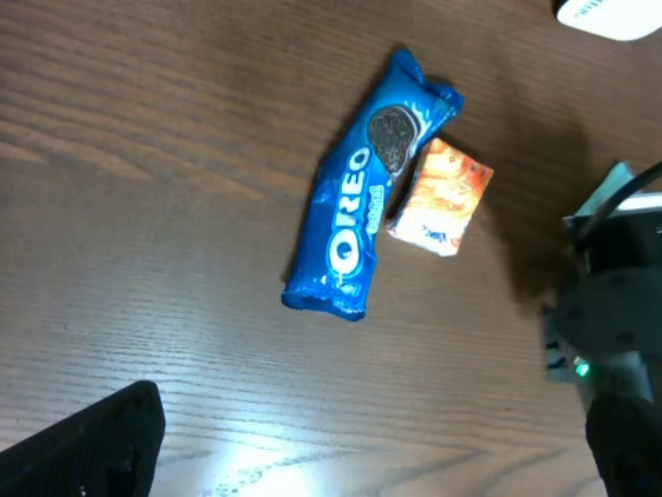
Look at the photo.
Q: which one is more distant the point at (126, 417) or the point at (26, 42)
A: The point at (26, 42).
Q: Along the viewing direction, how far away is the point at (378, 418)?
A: 13.8 inches.
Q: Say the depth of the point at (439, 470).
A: 14.3 inches.
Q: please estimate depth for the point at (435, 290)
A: 13.8 inches.
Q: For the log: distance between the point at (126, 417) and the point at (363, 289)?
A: 9.3 inches.
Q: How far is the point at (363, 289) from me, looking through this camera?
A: 12.4 inches.
